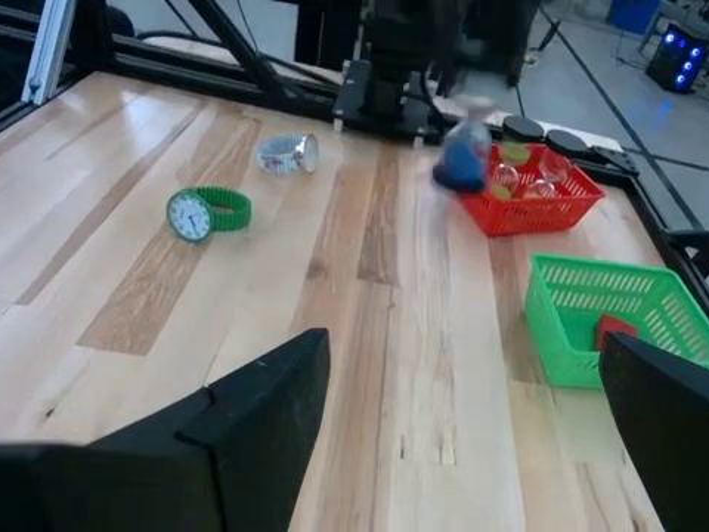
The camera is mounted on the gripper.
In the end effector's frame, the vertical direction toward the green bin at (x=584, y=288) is down.
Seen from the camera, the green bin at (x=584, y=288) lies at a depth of 0.452 meters.
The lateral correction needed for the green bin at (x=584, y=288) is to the right.
